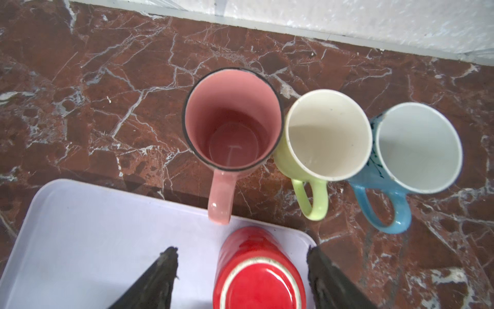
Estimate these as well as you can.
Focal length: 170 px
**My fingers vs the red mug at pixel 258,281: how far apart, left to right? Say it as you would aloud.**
seventeen millimetres to the right

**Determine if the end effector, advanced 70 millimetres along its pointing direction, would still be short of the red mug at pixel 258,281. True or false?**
false

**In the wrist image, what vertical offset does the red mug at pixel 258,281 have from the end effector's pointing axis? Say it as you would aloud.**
seventy-four millimetres down

